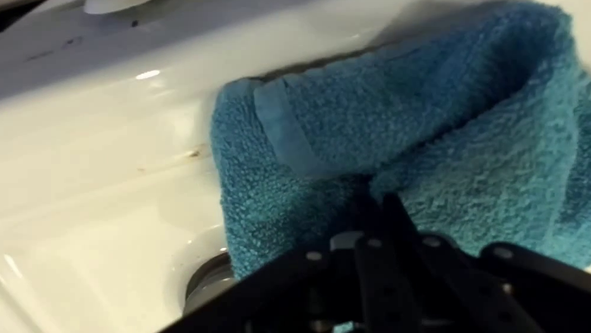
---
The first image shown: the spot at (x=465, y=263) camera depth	11.4 centimeters
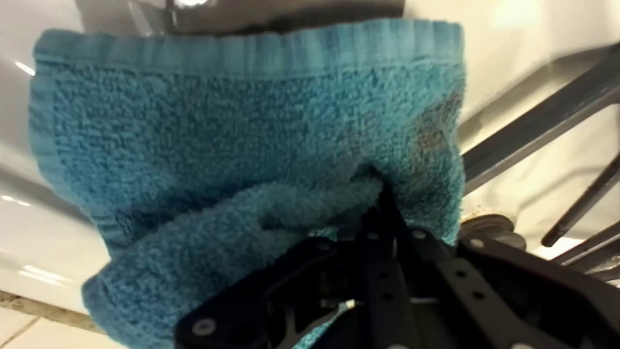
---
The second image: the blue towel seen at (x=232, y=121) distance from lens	11.5 centimeters
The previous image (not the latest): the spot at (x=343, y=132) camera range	16.5 centimeters
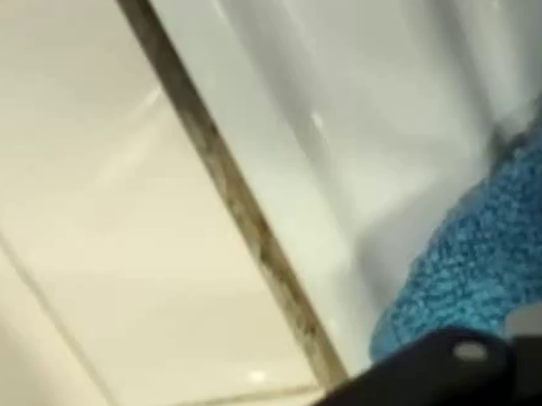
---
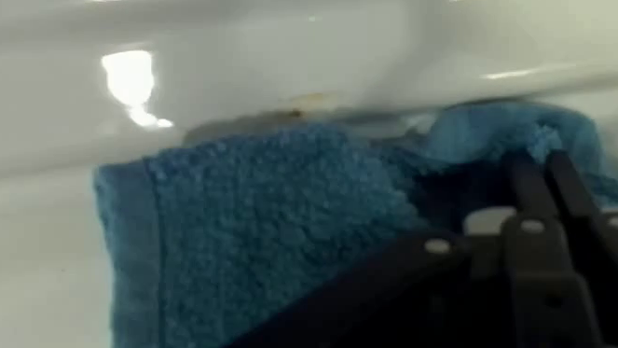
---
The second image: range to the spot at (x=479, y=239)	12.1 centimeters
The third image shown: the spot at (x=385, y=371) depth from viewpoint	11.5 centimeters
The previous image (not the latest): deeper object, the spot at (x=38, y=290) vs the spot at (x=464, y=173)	the spot at (x=38, y=290)
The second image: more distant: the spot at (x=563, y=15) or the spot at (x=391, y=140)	the spot at (x=563, y=15)
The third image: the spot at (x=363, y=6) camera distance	17.4 centimeters
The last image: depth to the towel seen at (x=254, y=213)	14.2 centimeters
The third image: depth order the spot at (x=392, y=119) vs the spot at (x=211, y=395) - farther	the spot at (x=211, y=395)
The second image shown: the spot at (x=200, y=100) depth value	11.1 centimeters
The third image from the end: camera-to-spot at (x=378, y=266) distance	10.1 centimeters
